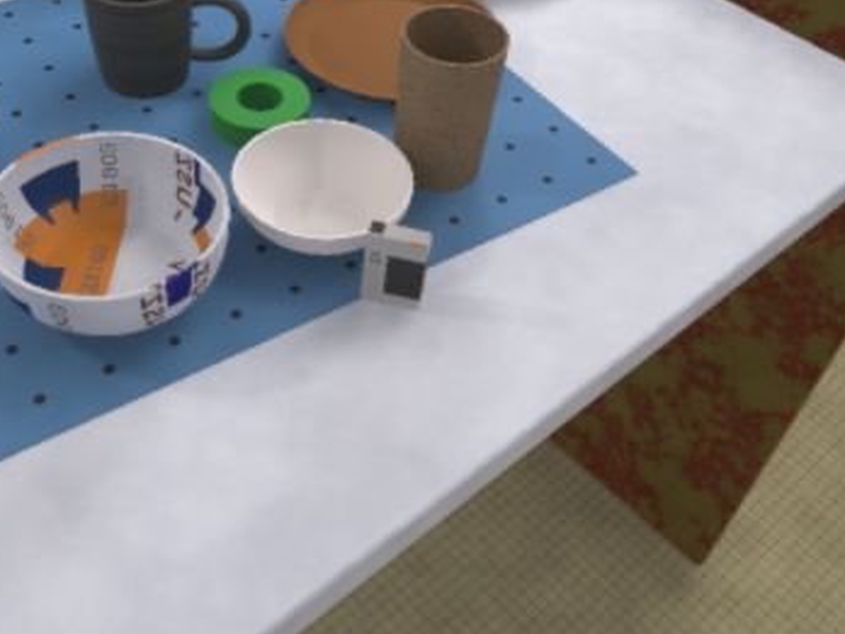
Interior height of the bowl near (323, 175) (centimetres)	3
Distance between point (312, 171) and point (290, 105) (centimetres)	6
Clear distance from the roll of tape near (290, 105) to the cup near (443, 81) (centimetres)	6
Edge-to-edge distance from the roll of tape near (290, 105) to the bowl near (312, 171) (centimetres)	2
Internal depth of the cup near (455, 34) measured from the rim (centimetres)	10
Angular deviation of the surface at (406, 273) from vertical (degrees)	0
